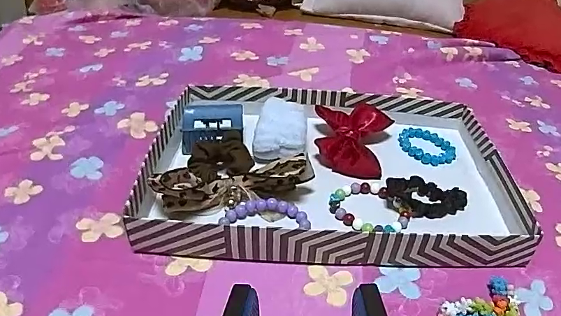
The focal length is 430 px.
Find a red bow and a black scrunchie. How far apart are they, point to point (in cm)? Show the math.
Red bow: at (343, 150), depth: about 42.0 cm
Black scrunchie: at (211, 156), depth: about 37.4 cm
Gap in the image plane: about 12.1 cm
Depth gap = 42.0 - 37.4 = 4.6 cm
Straight-line distance = sqrt(gap in the image plane^2 + depth gap^2) = sqrt(12.1^2 + 4.6^2) = 12.9 cm
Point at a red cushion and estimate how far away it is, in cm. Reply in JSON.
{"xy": [522, 18], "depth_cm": 82.6}
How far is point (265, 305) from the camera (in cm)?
29.1
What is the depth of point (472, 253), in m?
0.31
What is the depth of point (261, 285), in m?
0.30
